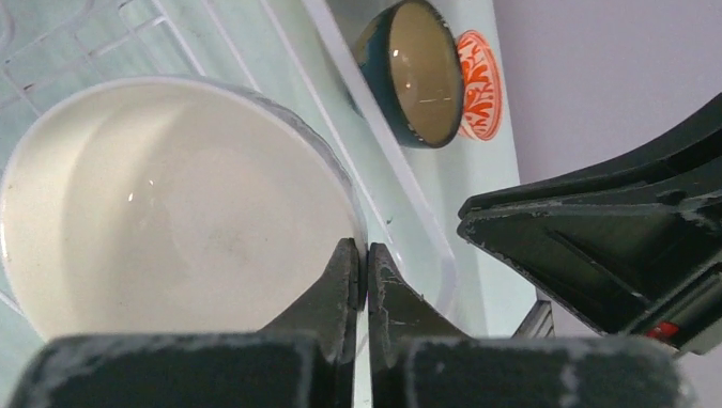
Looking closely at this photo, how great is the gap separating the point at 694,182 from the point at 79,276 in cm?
22.0

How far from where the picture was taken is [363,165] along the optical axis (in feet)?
1.342

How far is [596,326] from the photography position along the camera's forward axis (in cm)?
19.4

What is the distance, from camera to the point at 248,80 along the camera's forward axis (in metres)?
0.314

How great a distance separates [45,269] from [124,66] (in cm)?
13.9

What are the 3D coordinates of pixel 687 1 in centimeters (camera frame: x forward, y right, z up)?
(57.4, 42.3, 26.3)

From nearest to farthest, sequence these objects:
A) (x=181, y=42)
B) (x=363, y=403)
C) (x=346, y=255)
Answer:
(x=363, y=403) → (x=346, y=255) → (x=181, y=42)

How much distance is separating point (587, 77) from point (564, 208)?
58.3cm

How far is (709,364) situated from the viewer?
26.92 inches

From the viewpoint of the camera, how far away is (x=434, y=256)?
50.1 cm

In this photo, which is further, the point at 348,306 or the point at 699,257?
the point at 699,257

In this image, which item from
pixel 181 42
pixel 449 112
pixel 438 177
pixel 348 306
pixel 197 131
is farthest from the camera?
pixel 438 177

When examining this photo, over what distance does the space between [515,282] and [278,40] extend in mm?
517

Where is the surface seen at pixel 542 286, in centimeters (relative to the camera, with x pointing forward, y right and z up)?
(19.5, 7.8, -3.5)

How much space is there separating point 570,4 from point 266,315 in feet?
2.215

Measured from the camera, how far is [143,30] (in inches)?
10.12

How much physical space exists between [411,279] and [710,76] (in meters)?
0.490

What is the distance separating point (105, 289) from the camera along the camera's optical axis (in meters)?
0.164

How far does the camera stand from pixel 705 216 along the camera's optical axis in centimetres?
15.9

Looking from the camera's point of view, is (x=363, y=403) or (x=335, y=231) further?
(x=335, y=231)

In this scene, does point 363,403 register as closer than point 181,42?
Yes

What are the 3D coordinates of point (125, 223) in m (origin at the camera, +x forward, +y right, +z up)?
(0.166, -0.084, -0.007)

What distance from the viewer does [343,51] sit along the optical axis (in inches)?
15.31
